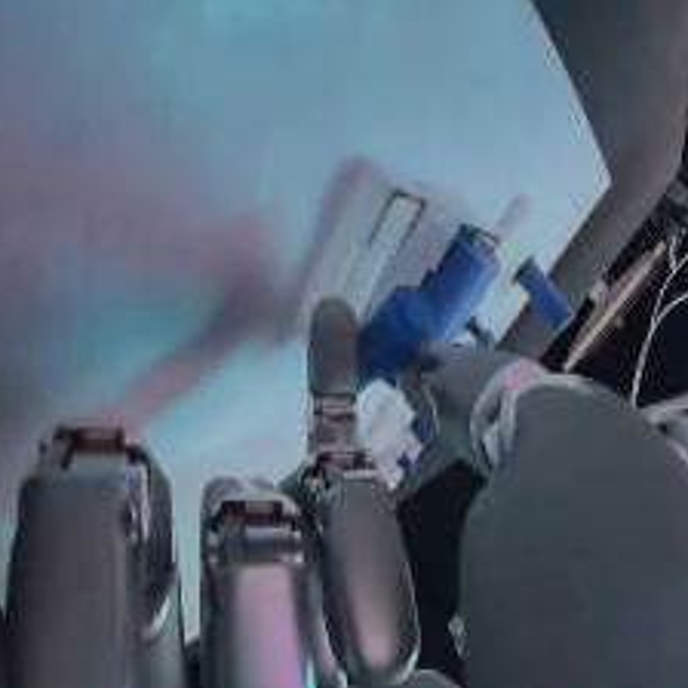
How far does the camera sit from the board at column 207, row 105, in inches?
Around 3.3 in.
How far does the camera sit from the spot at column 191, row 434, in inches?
Around 5.7 in.
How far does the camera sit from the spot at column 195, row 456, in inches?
Around 6.0 in.
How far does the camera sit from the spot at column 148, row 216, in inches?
Around 3.5 in.
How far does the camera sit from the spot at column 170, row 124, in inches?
Around 3.2 in.
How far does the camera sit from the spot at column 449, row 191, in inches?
Around 6.4 in.
